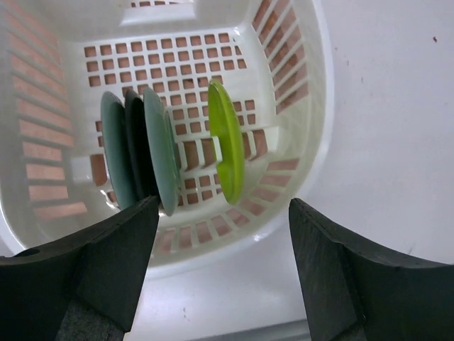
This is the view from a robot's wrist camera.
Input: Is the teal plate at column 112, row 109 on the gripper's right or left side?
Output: left
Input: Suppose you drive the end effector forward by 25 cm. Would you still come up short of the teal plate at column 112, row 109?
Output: nope
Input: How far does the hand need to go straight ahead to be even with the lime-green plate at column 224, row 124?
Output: 0.130 m
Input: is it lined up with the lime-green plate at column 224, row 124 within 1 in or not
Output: nope
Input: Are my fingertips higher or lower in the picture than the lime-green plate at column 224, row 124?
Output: lower
